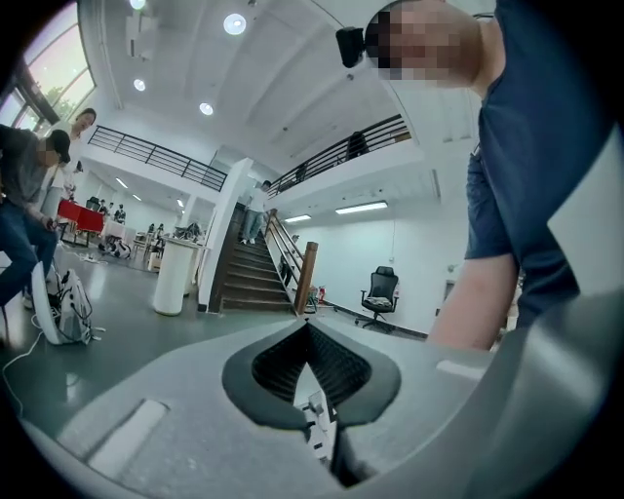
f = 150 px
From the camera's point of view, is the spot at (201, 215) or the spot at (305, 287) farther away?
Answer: I think the spot at (201, 215).
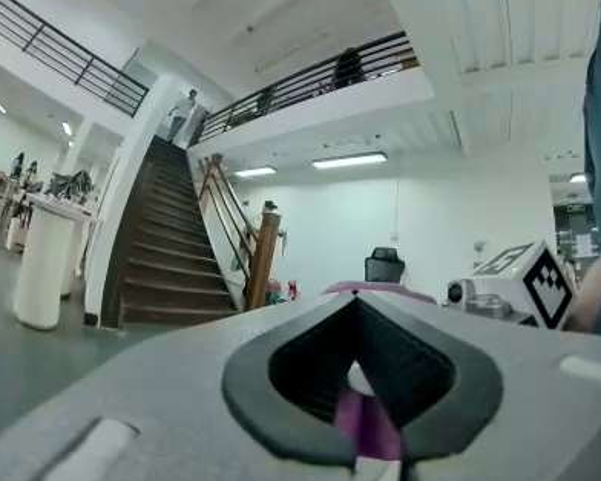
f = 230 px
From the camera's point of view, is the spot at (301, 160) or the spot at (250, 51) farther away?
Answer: I think the spot at (250, 51).
